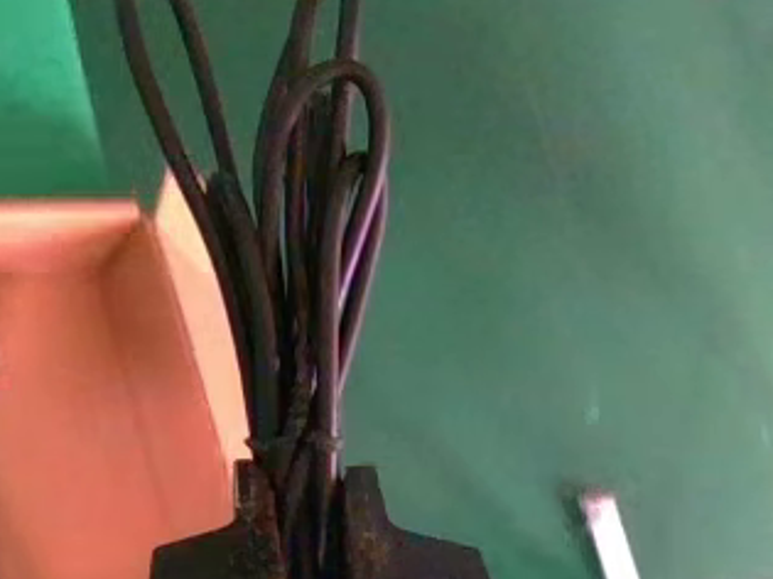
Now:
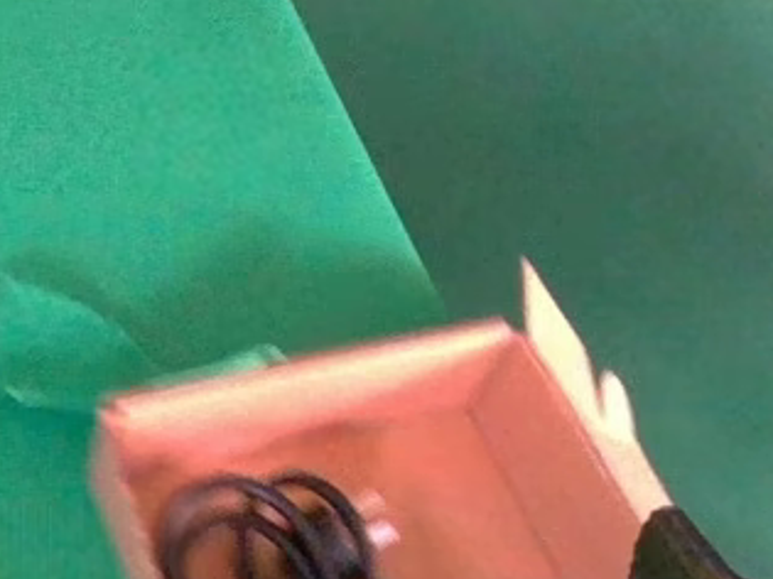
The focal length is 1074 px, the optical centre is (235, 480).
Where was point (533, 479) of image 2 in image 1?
[140, 349]
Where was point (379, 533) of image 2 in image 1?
out of view
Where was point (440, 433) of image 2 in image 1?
[70, 290]
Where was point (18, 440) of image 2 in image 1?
out of view
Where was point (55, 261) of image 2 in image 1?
out of view
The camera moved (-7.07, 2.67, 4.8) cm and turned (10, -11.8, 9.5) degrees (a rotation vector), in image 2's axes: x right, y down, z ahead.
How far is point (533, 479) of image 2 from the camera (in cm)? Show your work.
Same point in image 1: (140, 349)
Lens distortion: small
Without the rotation = (140, 349) rotated by (-10, 11.8, -9.5) degrees = (357, 536)
Disparity in x = 357 − 533 = -176 px
Pixels from centre = 357 − 235 = 122 px
Depth = (focal length × move right − pixels from centre × move ahead) ÷ disparity = (1074 × (-7.07) − 122 × 4.8) ÷ (-176) = (-7593.18 − 585.6) ÷ (-176) = -8178.78 ÷ (-176) = 46.5 cm
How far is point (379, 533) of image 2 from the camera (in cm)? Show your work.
Same point in image 1: out of view, so can't triangulate
Estimated depth ≈ 44.1 cm
